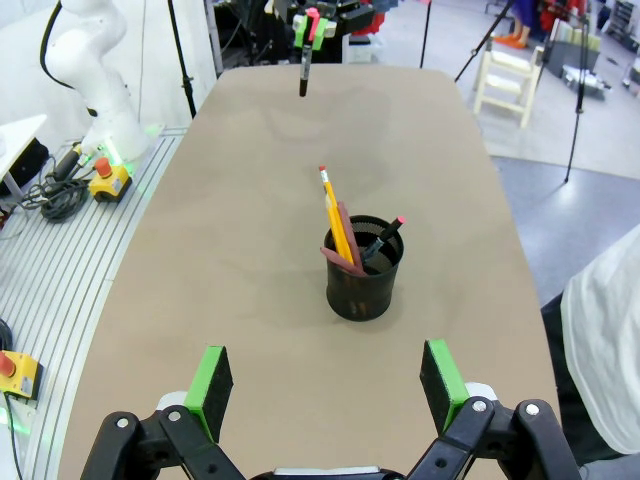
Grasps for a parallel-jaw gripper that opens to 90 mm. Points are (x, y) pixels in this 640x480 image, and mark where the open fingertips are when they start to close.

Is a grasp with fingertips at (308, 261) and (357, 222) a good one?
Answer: Yes

